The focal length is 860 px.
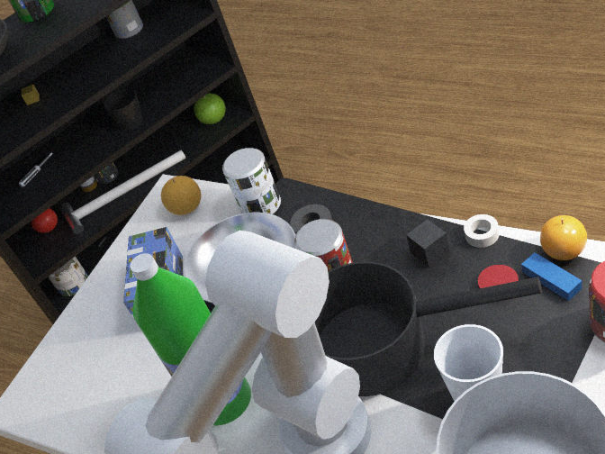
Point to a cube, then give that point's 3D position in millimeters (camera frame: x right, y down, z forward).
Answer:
(428, 242), at (191, 24, 1315)

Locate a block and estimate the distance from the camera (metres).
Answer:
[552,276], 1.246 metres

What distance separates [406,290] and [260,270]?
0.369 meters

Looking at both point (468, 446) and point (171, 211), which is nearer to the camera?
point (468, 446)

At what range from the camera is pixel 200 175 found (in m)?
2.481

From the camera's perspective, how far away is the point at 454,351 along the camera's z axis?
113.7 cm

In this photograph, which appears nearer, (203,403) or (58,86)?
(203,403)

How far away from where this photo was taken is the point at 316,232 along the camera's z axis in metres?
1.297

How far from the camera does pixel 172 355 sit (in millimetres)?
1118

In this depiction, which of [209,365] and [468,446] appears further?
[468,446]

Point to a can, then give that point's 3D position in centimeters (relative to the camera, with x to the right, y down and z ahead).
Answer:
[251, 181], at (-8.5, -7.6, 144.1)

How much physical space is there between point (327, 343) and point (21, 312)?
5.035 ft

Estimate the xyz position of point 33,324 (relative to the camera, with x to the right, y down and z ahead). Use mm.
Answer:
(-775, 282, 2502)

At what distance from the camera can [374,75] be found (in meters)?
2.896

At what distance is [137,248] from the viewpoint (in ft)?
4.673

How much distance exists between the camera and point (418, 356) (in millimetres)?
1211

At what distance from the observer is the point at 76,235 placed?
7.159 feet

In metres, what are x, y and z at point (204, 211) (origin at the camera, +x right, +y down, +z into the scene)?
(-0.176, -0.028, 1.563)

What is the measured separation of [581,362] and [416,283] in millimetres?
277

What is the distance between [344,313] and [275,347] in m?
0.339
